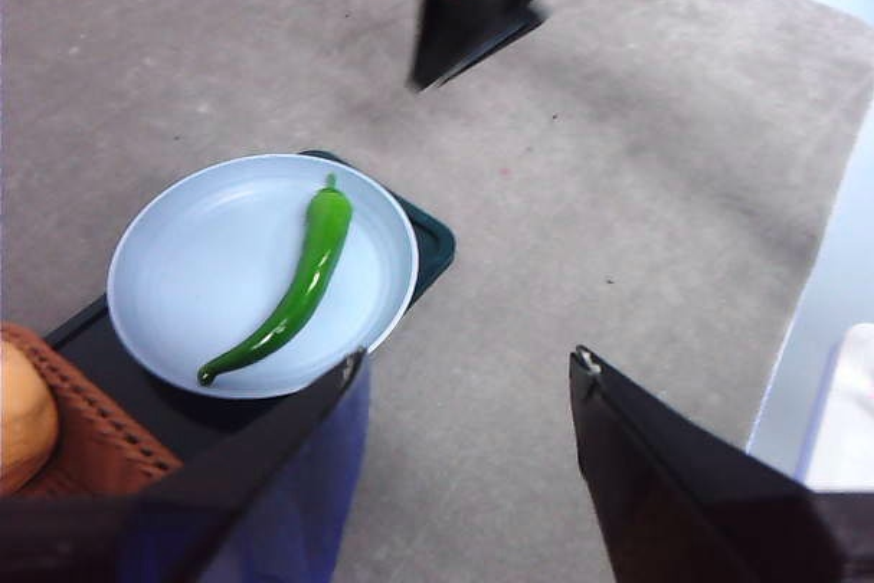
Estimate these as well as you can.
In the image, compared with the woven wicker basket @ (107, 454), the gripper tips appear higher.
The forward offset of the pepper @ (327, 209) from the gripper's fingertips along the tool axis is 34.7 centimetres.
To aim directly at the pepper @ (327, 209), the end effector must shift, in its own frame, down.
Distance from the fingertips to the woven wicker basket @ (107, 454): 29.7 centimetres.
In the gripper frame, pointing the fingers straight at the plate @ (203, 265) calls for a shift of 19.2 centimetres to the left and 11.1 centimetres down.
